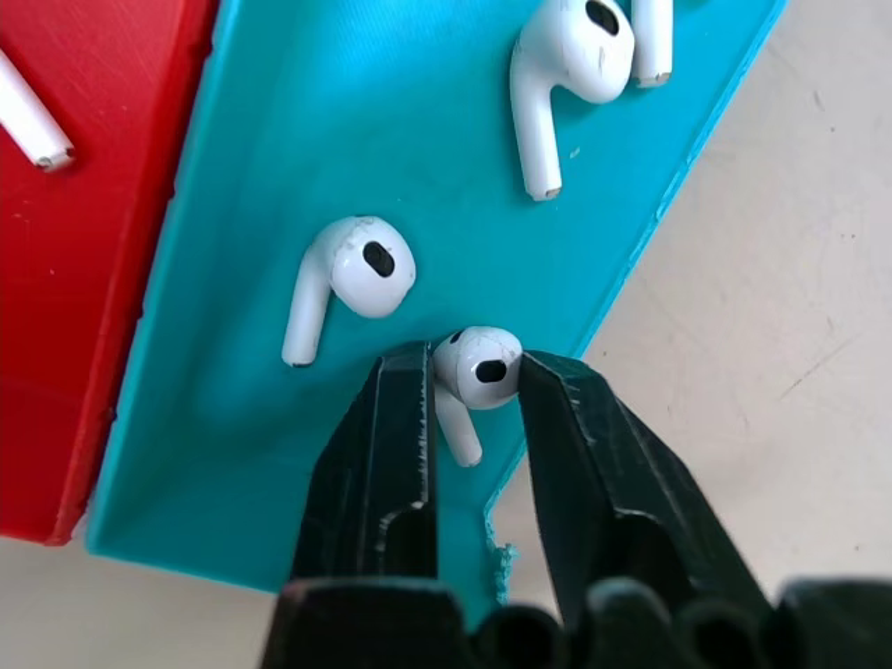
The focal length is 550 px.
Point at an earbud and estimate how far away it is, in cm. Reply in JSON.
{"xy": [357, 258], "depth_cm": 8.7}
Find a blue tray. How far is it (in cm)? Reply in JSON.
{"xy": [342, 108], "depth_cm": 8.7}
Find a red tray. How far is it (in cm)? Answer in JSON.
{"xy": [113, 66], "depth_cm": 8.0}
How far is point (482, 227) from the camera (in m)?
0.098
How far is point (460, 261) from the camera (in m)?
0.100
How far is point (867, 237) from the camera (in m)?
0.108
